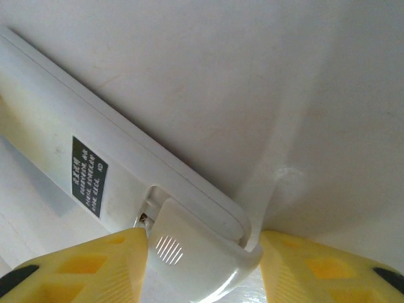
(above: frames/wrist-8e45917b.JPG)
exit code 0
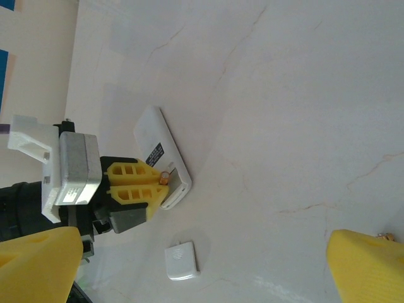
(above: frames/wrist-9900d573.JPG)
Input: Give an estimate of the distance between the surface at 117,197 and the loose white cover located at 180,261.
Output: about 102 mm
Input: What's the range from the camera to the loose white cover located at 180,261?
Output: about 265 mm
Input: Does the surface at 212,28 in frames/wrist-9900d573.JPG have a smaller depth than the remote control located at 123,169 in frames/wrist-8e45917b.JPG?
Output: no
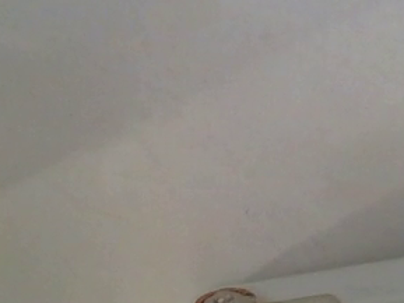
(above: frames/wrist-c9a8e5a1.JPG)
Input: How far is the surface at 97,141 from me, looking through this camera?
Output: about 122 mm
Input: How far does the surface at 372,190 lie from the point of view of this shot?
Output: about 102 mm
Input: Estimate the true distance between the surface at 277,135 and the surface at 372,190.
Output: about 21 mm
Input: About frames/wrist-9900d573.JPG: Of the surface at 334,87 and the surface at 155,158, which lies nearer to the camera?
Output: the surface at 334,87
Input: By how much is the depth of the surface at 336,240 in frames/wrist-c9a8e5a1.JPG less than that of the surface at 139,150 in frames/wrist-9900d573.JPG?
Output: 257 mm
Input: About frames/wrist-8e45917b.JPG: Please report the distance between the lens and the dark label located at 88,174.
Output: about 91 mm
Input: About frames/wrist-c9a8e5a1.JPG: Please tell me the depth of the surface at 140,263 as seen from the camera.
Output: about 117 mm
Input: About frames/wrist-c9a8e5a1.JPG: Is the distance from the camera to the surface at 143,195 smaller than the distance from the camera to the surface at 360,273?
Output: no
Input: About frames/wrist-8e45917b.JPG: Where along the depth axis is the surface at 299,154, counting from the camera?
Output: about 67 mm
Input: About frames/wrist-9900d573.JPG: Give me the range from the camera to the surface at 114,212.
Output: about 214 mm
